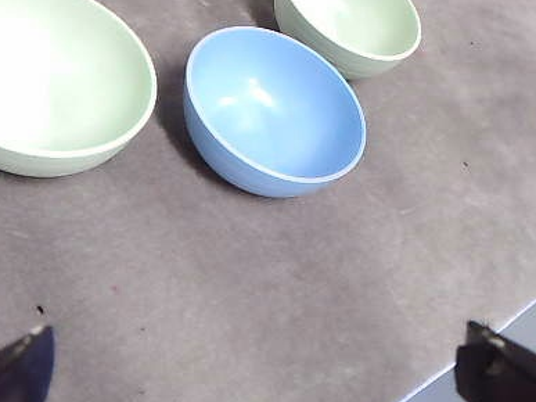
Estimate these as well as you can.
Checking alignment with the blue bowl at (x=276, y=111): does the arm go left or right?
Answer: Right.
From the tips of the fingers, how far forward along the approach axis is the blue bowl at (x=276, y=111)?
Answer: 0.377 m.
